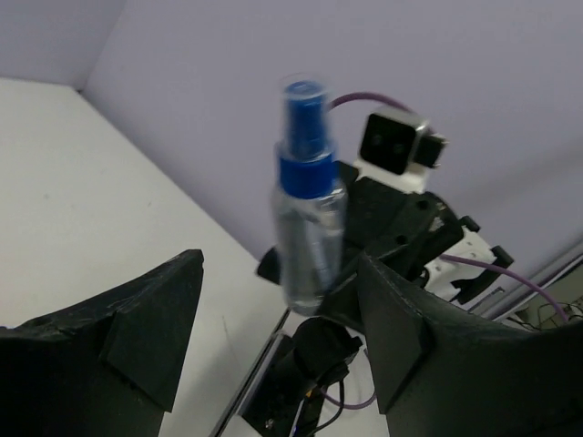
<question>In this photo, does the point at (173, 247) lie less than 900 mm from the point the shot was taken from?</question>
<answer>yes</answer>
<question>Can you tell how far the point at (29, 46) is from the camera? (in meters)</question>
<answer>0.671</answer>
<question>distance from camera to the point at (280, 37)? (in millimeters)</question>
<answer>707</answer>
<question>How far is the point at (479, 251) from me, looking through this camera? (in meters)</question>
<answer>0.486</answer>
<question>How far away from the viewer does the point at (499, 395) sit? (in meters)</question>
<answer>0.055</answer>
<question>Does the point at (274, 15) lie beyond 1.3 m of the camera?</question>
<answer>no</answer>
